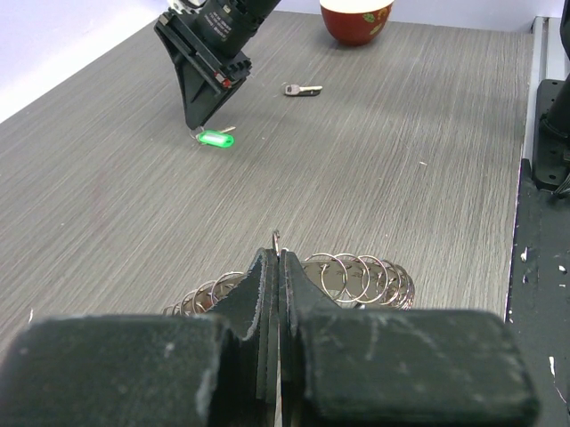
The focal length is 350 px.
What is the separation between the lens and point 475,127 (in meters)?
0.415

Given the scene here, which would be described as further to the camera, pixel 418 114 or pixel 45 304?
pixel 418 114

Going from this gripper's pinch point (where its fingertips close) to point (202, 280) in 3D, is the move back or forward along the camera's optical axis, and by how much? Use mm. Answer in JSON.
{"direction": "forward", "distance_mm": 170}

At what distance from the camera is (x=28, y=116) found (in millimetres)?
535

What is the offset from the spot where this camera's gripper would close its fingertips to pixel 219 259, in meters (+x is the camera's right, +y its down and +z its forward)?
(-0.060, 0.024, 0.183)

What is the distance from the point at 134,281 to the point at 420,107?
1.301 feet

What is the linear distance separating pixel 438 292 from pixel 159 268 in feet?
0.825

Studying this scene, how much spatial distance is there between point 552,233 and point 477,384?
0.361 meters

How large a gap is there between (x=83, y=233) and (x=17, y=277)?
0.071 metres

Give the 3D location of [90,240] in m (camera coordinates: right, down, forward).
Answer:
(-0.205, 0.027, 0.364)

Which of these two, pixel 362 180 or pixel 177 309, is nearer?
pixel 177 309

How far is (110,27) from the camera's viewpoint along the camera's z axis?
0.681 m

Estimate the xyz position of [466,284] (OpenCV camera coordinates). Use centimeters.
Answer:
(15.1, 5.8, 29.1)

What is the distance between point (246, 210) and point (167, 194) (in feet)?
0.321

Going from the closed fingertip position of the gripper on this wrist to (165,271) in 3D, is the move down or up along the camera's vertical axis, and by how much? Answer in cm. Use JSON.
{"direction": "down", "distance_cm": 3.5}

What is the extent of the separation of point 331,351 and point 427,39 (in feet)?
2.136

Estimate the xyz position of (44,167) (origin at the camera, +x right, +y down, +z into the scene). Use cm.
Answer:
(-31.3, -6.2, 45.0)

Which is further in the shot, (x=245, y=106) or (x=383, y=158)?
(x=245, y=106)

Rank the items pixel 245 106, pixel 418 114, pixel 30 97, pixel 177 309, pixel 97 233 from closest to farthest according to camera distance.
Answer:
1. pixel 177 309
2. pixel 97 233
3. pixel 418 114
4. pixel 245 106
5. pixel 30 97

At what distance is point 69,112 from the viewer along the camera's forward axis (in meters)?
0.529

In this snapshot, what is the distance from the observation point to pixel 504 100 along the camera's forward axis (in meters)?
0.445

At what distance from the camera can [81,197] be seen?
407 millimetres

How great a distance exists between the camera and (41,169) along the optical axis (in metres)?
0.449

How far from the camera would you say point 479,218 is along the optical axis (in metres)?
0.332

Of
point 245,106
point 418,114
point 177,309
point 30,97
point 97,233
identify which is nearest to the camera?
point 177,309

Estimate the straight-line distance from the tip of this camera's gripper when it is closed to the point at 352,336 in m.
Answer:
0.117

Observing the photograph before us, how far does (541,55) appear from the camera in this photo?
50.2 cm
